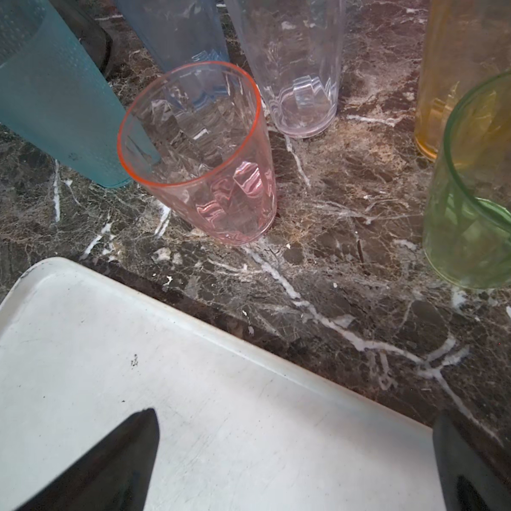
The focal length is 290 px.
- Pulling a string tight with the teal tumbler at (14, 61) as the anchor and the tall amber tumbler at (485, 38) as the far end, which way does it stretch in the image, left or right?
A: right
B: left
- A
- Suppose a depth sensor's output is colored so far things are bright and near things are dark. Which of the tall amber tumbler at (485, 38) or the short pink tumbler at (193, 135) shows up darker?
A: the tall amber tumbler
B: the short pink tumbler
- A
- If this photo were printed and then turned round through a full circle, which side would the tall amber tumbler at (485, 38) be on, right or left?
A: right
B: left
- A
- From the camera's view, which way should the gripper move to get away from the short pink tumbler at (193, 135): right or left?
A: left
B: right
- B
- Tearing strips off a print of this image starting at its top, which of the short pink tumbler at (193, 135) or the tall amber tumbler at (485, 38) is torn away first?
A: the short pink tumbler
B: the tall amber tumbler
- B
- If the image were rotated by two quarter turns, would the tray at (82, 354) sit on the left or right?
A: left
B: right
- B
